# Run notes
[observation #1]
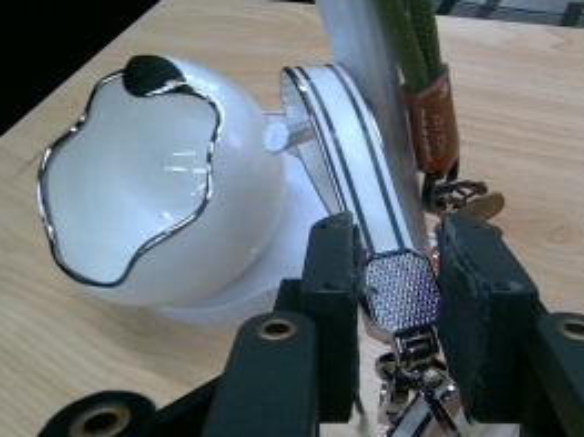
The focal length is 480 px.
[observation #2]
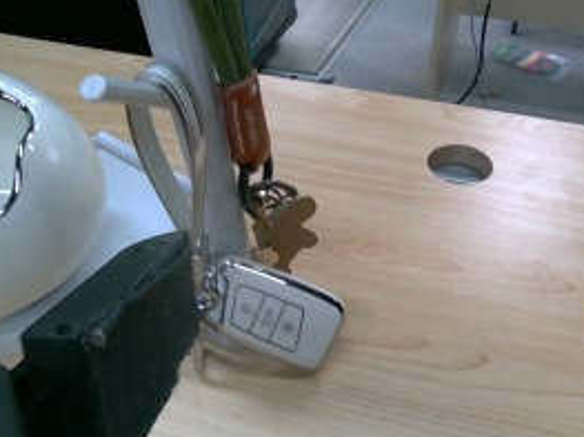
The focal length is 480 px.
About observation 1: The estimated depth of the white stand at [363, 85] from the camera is 14.2 centimetres.
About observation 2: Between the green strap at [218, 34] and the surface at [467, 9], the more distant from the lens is the surface at [467, 9].
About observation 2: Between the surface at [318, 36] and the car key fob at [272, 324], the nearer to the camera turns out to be the car key fob at [272, 324].
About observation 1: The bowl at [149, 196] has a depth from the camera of 32.1 centimetres.
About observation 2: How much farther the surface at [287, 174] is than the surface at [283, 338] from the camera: 12.9 centimetres.
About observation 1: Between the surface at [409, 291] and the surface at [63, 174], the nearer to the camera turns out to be the surface at [409, 291].
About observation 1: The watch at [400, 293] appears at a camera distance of 9.7 centimetres.
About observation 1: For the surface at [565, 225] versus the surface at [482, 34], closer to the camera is the surface at [565, 225].
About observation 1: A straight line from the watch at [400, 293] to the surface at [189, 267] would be 15.2 centimetres long.
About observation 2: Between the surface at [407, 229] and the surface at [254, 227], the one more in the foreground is the surface at [254, 227].
